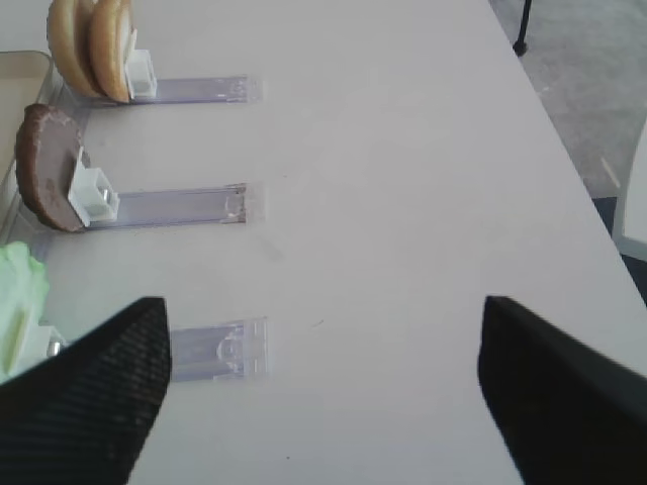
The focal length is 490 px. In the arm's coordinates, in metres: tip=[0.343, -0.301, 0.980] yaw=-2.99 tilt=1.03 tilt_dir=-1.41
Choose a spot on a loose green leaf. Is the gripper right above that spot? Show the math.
Loose green leaf: at (20, 293)
Where the gripper would land: below the picture
Offset right in the picture ≈ -0.171 m
Offset up in the picture ≈ 0.086 m
Picture right, in the arm's axes = (cos(yaw), sin(yaw)) = (cos(-2.99), sin(-2.99)) = (-0.989, -0.151)
Picture up, in the arm's axes = (-sin(yaw), cos(yaw)) = (0.151, -0.989)
Move = offset right · picture right + offset up · picture up = -0.171 · (-0.989, -0.151) + 0.086 · (0.151, -0.989) = (0.182, -0.059) m
Target = tip + move = (0.343, -0.301) + (0.182, -0.059) = (0.525, -0.360) m
Length of the move = √(0.182² + (-0.059)²) = 0.191 m
Lined up (within 0.02 m)? 0.191 ≥ 0.02, so no
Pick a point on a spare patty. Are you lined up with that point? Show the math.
Spare patty: at (45, 167)
Where the gripper would land: below the picture
Offset right in the picture ≈ -0.184 m
Offset up in the picture ≈ 0.175 m
Picture right, in the arm's axes = (cos(yaw), sin(yaw)) = (cos(-2.99), sin(-2.99)) = (-0.989, -0.151)
Picture up, in the arm's axes = (-sin(yaw), cos(yaw)) = (0.151, -0.989)
Move = offset right · picture right + offset up · picture up = -0.184 · (-0.989, -0.151) + 0.175 · (0.151, -0.989) = (0.208, -0.145) m
Target = tip + move = (0.343, -0.301) + (0.208, -0.145) = (0.551, -0.446) m
Length of the move = √(0.208² + (-0.145)²) = 0.254 m
Lined up (within 0.02 m)? 0.254 ≥ 0.02, so no
